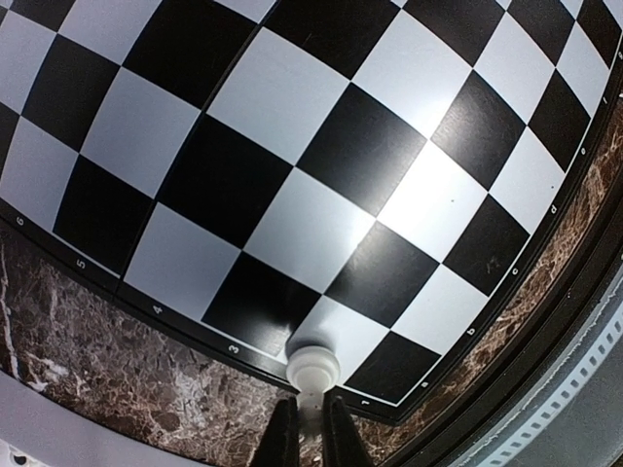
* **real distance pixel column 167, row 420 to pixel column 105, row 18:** 181 millimeters
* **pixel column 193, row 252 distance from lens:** 105 millimeters
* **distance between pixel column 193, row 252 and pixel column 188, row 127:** 40 millimeters
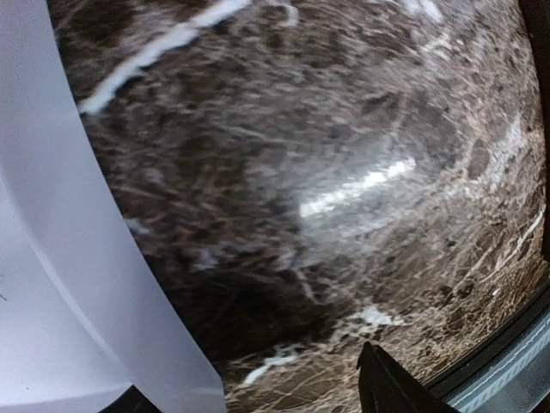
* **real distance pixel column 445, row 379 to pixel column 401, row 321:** 93 millimeters
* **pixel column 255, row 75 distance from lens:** 75 millimeters
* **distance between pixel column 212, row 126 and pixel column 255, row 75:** 18 millimeters
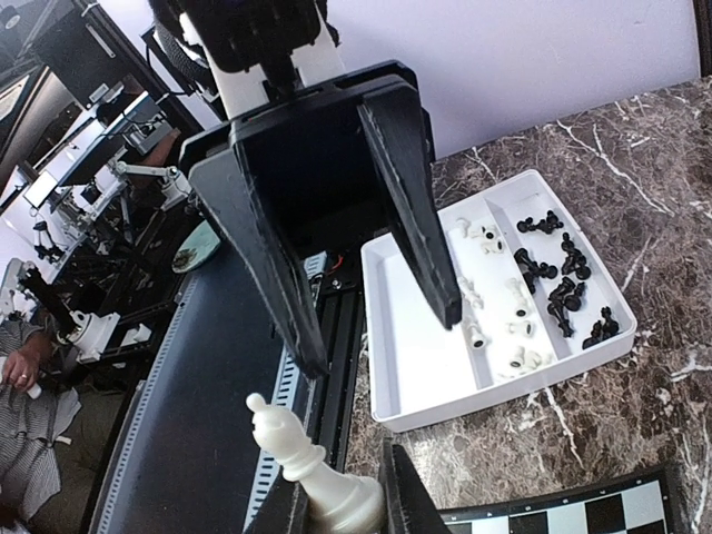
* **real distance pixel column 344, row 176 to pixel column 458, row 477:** 301 millimeters
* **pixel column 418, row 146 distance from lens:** 113 millimeters
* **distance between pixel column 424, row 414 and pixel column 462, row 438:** 47 millimeters
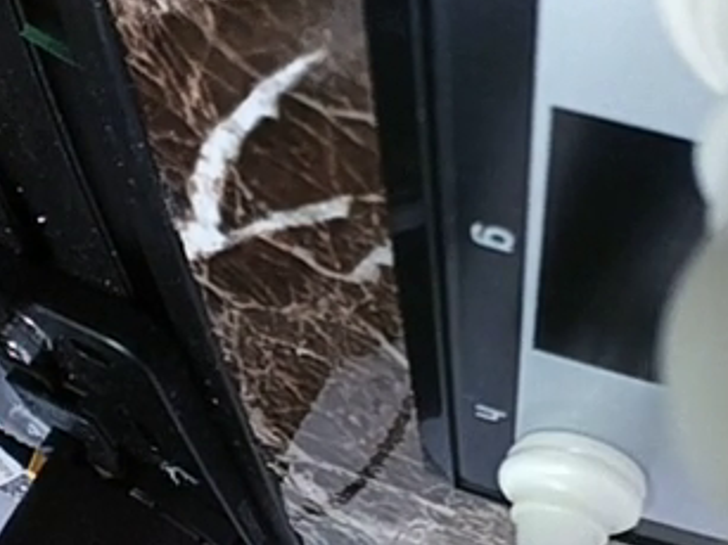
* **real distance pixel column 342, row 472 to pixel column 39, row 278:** 81 millimeters
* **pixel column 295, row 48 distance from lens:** 87 millimeters
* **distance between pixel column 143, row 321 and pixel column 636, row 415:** 116 millimeters
